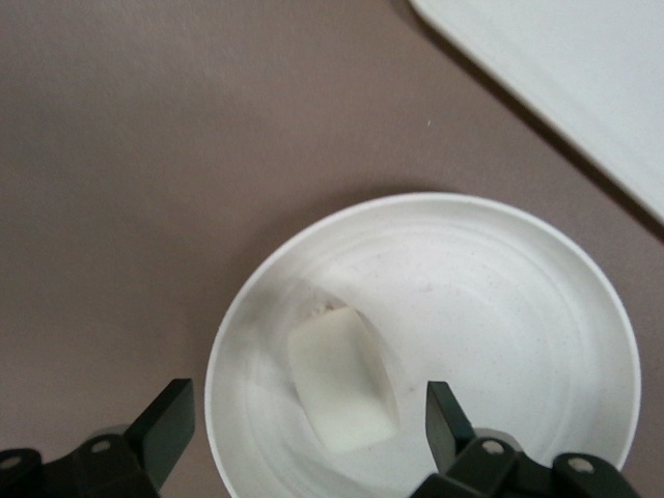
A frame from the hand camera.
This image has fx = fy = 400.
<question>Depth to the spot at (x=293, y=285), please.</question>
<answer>7.4 inches</answer>
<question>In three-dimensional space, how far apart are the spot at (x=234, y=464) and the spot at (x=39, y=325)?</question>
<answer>4.7 inches</answer>
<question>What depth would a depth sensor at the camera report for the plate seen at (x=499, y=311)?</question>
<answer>7.7 inches</answer>
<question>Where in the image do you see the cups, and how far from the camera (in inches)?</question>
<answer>Not in frame</answer>
